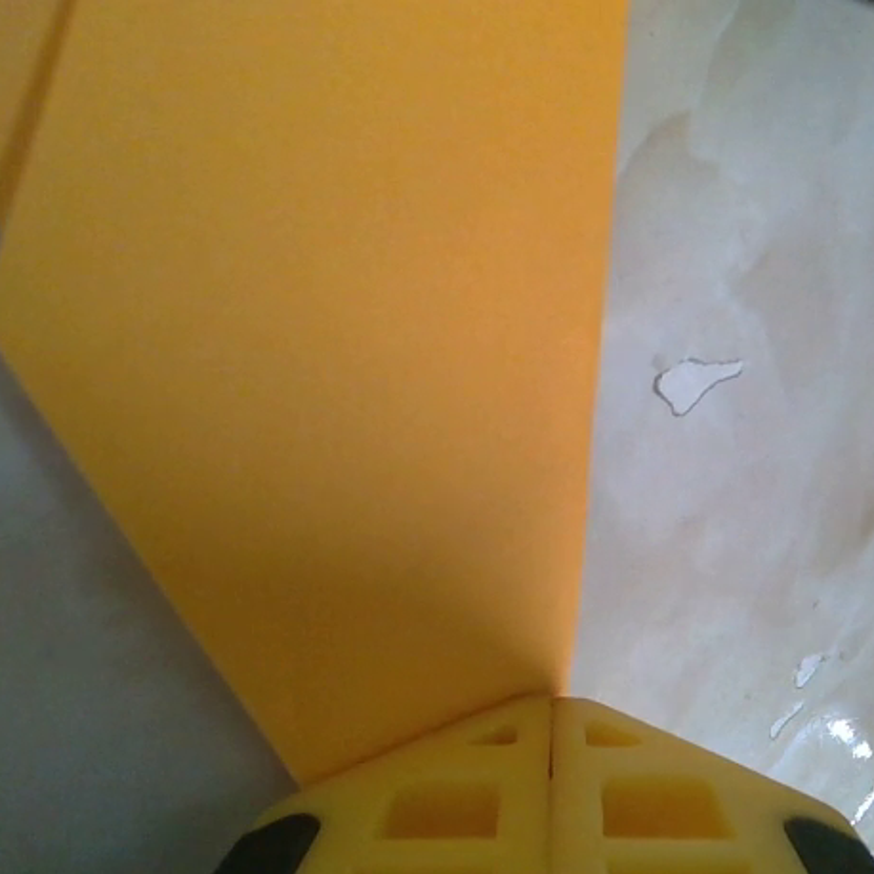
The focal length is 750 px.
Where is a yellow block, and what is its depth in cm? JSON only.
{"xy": [294, 304], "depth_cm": 5.9}
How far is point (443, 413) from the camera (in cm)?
7.0
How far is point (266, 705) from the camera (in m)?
0.067
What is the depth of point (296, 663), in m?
0.068
